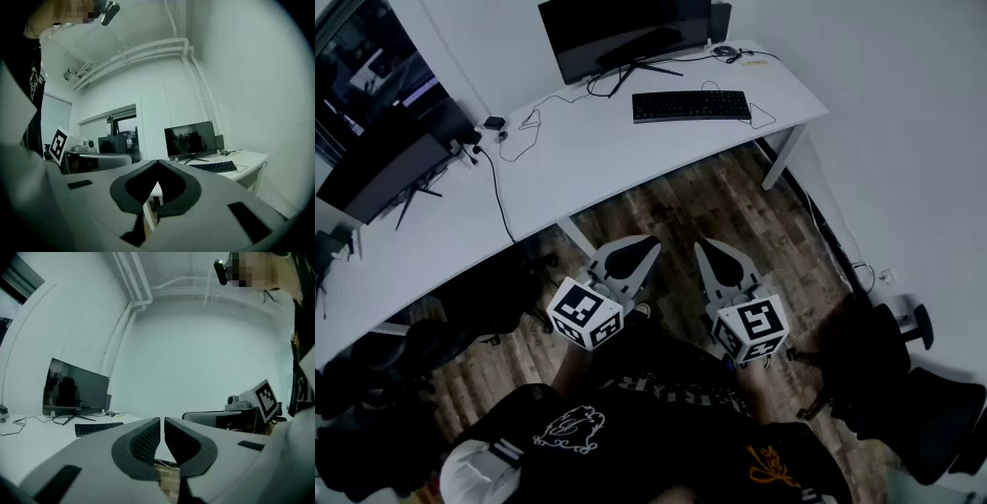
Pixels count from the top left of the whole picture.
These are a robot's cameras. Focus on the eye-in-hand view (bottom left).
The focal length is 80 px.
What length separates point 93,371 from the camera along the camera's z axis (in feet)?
3.060

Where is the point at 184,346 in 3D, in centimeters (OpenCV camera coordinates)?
(40.7, -49.1, 121.3)

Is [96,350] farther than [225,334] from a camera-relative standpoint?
No

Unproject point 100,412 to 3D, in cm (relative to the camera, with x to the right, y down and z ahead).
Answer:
(-72.7, 44.1, 92.3)

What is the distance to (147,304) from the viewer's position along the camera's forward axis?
172.5 cm

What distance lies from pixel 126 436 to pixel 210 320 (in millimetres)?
1918

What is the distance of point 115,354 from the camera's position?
127.5cm

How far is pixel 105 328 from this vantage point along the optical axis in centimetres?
98.7

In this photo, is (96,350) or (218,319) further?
(218,319)

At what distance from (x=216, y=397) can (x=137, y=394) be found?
1.121 m

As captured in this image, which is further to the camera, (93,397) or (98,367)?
(98,367)

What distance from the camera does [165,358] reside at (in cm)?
124.3

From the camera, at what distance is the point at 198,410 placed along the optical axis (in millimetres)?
997

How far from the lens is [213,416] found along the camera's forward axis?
0.383 feet

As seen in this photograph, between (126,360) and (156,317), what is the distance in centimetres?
108.4

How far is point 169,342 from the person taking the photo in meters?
1.280

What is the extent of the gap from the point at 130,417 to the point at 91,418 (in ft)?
1.636
